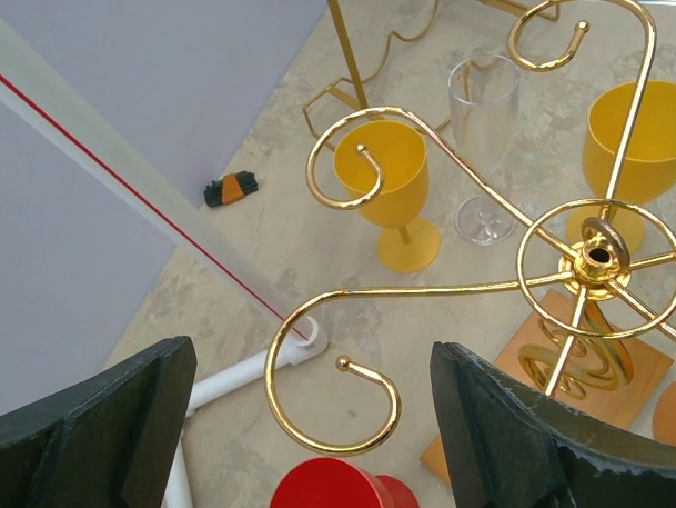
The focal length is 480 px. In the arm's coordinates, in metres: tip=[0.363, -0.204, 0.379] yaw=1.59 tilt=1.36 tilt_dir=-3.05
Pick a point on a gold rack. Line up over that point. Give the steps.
Gold rack: at (597, 267)
Going straight down, the gripper lands at: (445, 472)
Offset right in the picture ≈ 0.094 m
Offset up in the picture ≈ 0.031 m
Picture right, in the arm's axes = (cos(yaw), sin(yaw)) = (cos(1.59), sin(1.59)) = (-0.019, 1.000)
Picture up, in the arm's axes = (-sin(yaw), cos(yaw)) = (-1.000, -0.019)
Move = offset right * picture right + offset up * picture up = 0.094 * (-0.019, 1.000) + 0.031 * (-1.000, -0.019) = (-0.033, 0.093) m
Goal = tip + move = (0.363, -0.204) + (-0.033, 0.093) = (0.330, -0.111) m
Distance to move = sqrt((-0.033)^2 + 0.093^2) = 0.099 m
Lined up before moving (within 0.02 m)? 0.099 >= 0.02, so no
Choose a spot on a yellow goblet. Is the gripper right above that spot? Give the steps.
Yellow goblet: at (409, 241)
Going straight down, the gripper lands at: (445, 472)
Offset right in the picture ≈ -0.012 m
Offset up in the picture ≈ 0.247 m
Picture right, in the arm's axes = (cos(yaw), sin(yaw)) = (cos(1.59), sin(1.59)) = (-0.019, 1.000)
Picture up, in the arm's axes = (-sin(yaw), cos(yaw)) = (-1.000, -0.019)
Move = offset right * picture right + offset up * picture up = -0.012 * (-0.019, 1.000) + 0.247 * (-1.000, -0.019) = (-0.247, -0.017) m
Goal = tip + move = (0.363, -0.204) + (-0.247, -0.017) = (0.116, -0.221) m
Distance to move = sqrt((-0.247)^2 + (-0.017)^2) = 0.248 m
Lined up (within 0.02 m)? 0.248 >= 0.02, so no
